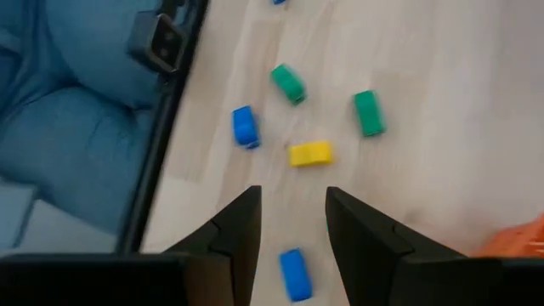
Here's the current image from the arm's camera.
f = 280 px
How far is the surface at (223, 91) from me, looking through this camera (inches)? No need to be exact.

That's 11 in.

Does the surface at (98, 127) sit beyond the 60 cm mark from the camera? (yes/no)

no

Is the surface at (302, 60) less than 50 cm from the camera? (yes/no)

yes

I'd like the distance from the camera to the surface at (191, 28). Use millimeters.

Roughly 300 mm.

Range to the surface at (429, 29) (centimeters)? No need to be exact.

Around 25 cm.

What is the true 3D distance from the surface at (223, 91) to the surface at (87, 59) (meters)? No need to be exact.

It comes to 0.22 m.

